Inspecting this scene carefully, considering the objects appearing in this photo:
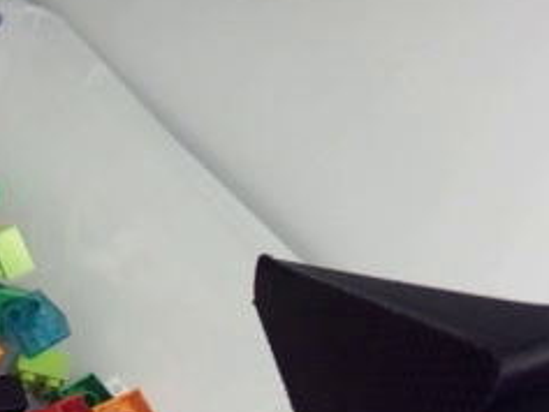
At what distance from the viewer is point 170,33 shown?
0.55m

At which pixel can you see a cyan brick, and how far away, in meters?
(24, 315), 0.295 meters

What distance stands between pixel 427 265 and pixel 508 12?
25.0 cm

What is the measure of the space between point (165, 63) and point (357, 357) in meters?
0.54

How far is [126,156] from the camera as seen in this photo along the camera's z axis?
268mm

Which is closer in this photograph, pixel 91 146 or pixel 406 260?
pixel 91 146

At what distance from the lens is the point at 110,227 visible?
28.2 centimetres

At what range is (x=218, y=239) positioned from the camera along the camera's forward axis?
0.25 metres

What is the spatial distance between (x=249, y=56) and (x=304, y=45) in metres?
0.06

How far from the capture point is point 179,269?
0.27m

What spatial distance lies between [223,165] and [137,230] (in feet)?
1.04

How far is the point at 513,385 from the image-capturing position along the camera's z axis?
51mm

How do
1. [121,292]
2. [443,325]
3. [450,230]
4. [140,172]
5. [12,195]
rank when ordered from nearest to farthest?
1. [443,325]
2. [140,172]
3. [121,292]
4. [12,195]
5. [450,230]

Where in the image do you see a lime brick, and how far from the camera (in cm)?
[3,251], 31.3 cm

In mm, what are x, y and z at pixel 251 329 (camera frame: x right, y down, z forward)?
(-9, 60, 252)

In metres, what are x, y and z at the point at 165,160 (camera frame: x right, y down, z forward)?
(-0.054, -0.022, 0.257)

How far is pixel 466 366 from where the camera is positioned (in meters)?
0.06

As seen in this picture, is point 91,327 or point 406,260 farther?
point 406,260

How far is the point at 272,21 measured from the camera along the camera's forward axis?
1.638 feet
